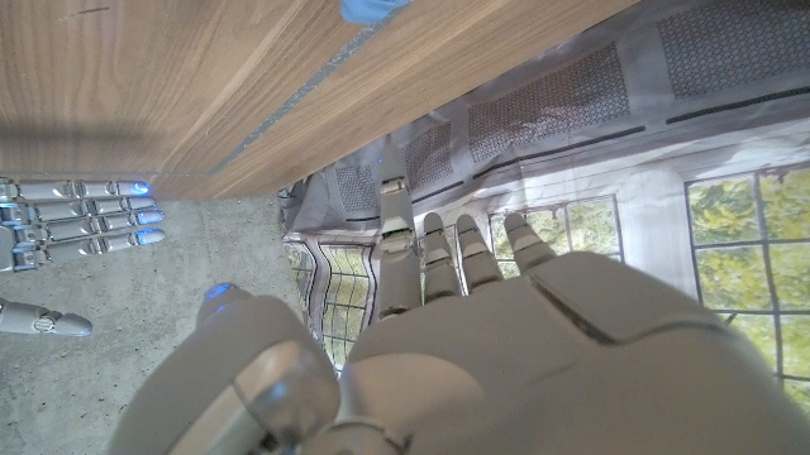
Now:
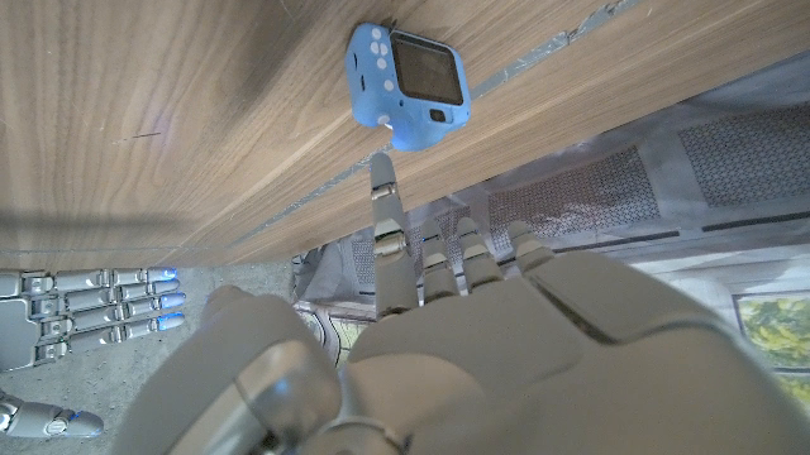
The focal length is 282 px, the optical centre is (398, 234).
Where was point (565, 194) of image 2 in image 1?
[542, 98]
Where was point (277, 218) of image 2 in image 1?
[255, 136]
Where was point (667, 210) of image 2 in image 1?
[636, 106]
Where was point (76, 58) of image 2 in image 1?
out of view
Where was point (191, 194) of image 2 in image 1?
[158, 98]
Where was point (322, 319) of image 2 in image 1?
[312, 247]
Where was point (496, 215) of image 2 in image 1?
[475, 127]
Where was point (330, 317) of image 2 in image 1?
[320, 245]
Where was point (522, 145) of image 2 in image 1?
[500, 45]
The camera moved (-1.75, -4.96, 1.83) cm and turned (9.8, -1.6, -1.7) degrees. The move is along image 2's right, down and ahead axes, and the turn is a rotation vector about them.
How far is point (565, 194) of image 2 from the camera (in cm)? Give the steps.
Same point in image 1: (542, 98)
Lens distortion: small, but non-square pixels can throw off triangulation
Estimated depth ~ 41.7 cm
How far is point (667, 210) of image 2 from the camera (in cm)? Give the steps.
Same point in image 1: (636, 106)
Lens distortion: small, but non-square pixels can throw off triangulation
Estimated depth ~ 34.2 cm
